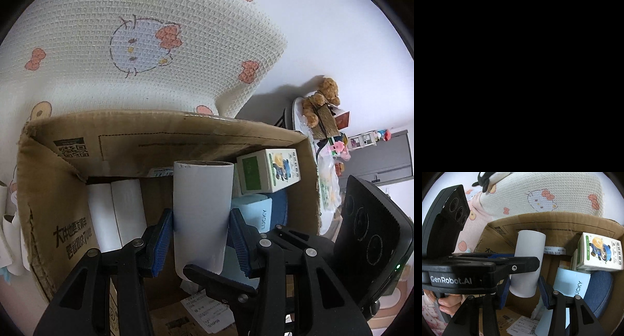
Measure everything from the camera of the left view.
What distance separates the green-and-white carton @ (269, 170) from the camera? Tell me briefly. Maybe 161 mm.
How far back from the lens is the white paper tube @ (202, 191)? Answer in a sentence. It's about 100 mm away.
Depth to the teddy bear @ (321, 101), please. Tell me briefly. Looks like 452 mm.
